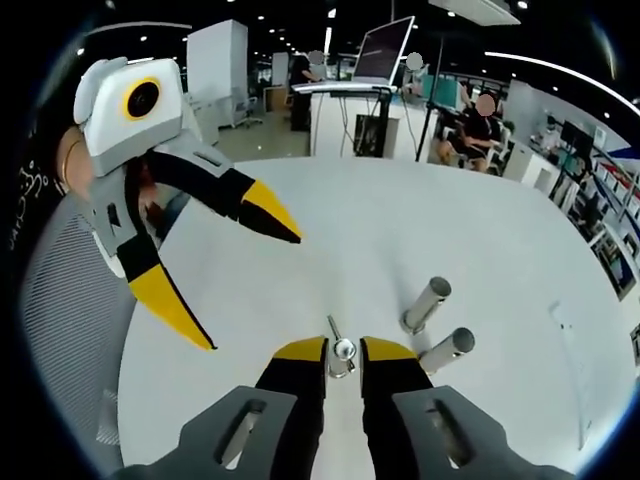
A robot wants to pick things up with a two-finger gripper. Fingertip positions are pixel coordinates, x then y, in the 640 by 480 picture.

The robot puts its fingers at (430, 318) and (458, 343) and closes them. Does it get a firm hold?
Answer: No

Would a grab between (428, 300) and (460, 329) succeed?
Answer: No

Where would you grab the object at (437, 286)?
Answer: [[409, 294], [438, 321]]

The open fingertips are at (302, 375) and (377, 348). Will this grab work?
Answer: Yes

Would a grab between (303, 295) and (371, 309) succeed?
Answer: No

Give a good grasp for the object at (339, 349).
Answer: [[316, 352], [369, 372]]

